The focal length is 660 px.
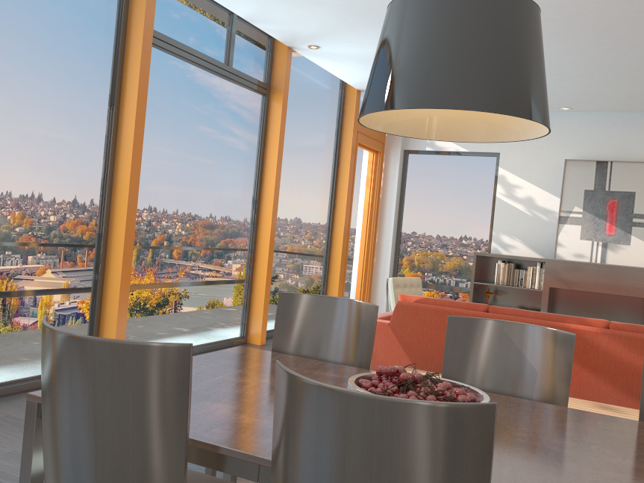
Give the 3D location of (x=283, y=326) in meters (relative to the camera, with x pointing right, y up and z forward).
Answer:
(-0.17, -0.38, 2.97)

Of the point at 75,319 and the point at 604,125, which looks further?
the point at 604,125

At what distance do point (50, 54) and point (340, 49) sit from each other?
10.8 ft

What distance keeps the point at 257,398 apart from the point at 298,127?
19.4 feet

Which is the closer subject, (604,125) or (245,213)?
(245,213)

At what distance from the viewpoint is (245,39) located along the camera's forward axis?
650 centimetres

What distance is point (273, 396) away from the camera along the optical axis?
7.01 feet

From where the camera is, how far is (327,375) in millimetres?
2529

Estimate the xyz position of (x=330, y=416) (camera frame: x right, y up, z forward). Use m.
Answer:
(0.02, -0.33, 1.26)

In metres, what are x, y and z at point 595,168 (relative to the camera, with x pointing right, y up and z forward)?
(3.54, 0.95, 8.64)

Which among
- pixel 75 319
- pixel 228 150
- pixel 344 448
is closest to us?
pixel 344 448

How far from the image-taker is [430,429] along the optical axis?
1209mm

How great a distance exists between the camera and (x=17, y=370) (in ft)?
14.3

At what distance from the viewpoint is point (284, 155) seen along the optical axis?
745cm

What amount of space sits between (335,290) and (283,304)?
19.0 ft

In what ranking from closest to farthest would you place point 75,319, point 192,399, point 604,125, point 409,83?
point 409,83 < point 192,399 < point 75,319 < point 604,125

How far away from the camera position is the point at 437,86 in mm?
1745

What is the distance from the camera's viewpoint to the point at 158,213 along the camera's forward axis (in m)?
5.55

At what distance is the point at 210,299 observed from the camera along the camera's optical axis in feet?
20.9

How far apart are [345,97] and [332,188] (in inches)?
48.0

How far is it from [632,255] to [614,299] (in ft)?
2.13

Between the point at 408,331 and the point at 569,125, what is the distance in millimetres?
5401

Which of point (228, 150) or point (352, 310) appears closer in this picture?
point (352, 310)
